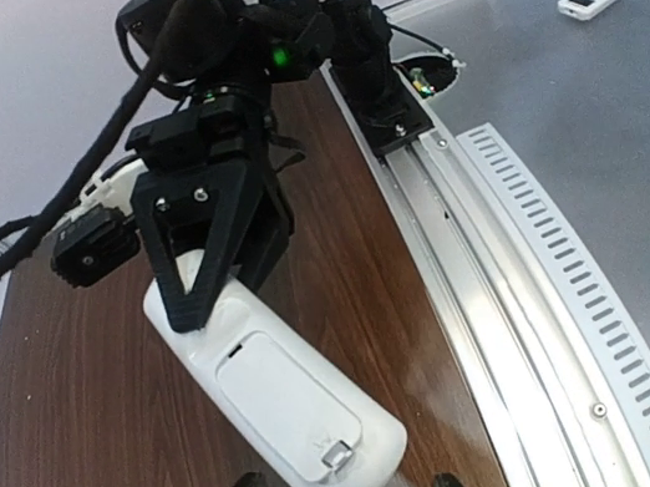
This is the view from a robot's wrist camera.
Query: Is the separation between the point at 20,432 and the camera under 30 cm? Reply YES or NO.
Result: NO.
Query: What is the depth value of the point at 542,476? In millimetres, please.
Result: Its depth is about 212 mm.
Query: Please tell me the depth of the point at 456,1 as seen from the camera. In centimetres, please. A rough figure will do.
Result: Around 54 cm.
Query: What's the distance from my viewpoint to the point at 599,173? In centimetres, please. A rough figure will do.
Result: That's 31 cm.
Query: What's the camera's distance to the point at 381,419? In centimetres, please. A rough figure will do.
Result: It's 14 cm away.
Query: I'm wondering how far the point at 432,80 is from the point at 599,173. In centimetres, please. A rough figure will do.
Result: 22 cm
